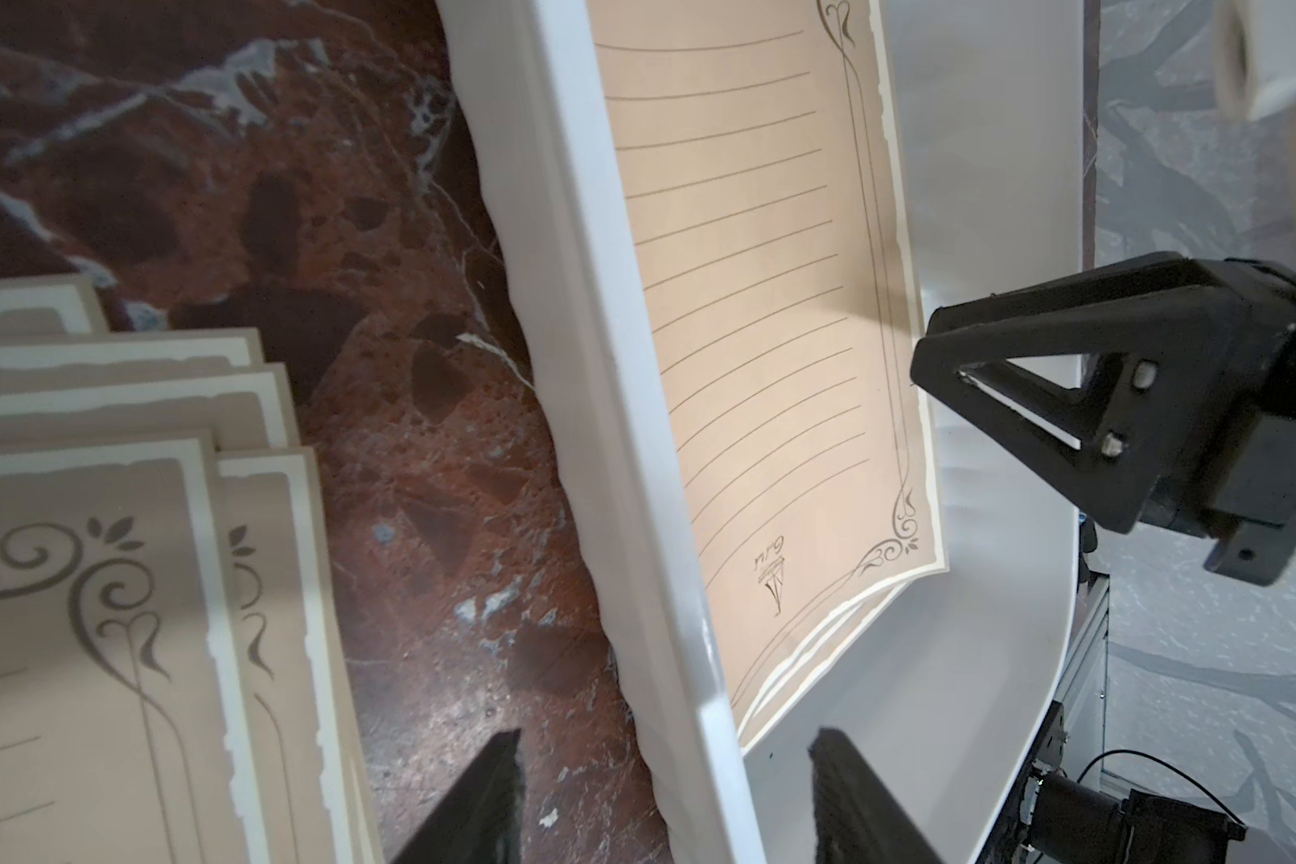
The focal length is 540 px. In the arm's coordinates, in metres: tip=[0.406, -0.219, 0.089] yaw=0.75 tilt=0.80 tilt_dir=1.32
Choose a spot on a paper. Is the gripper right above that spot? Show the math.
Paper: pixel (754, 137)
Spot straight below the gripper: (495, 631)
Offset right in the image: about 0.095 m
Offset up in the image: about 0.149 m
Image right, in the arm's axes = (cos(yaw), sin(yaw)) = (cos(0.75), sin(0.75)) = (0.732, 0.682)
Image up, in the arm's axes = (-sin(yaw), cos(yaw)) = (-0.682, 0.732)
Move = offset right * image right + offset up * image up = 0.095 * (0.732, 0.682) + 0.149 * (-0.682, 0.732) = (-0.032, 0.174) m
Target = tip + move = (0.406, -0.219) + (-0.032, 0.174) = (0.374, -0.045) m
Length of the move = sqrt((-0.032)^2 + 0.174^2) = 0.177 m
Lined up (within 0.02 m)? 0.177 >= 0.02, so no
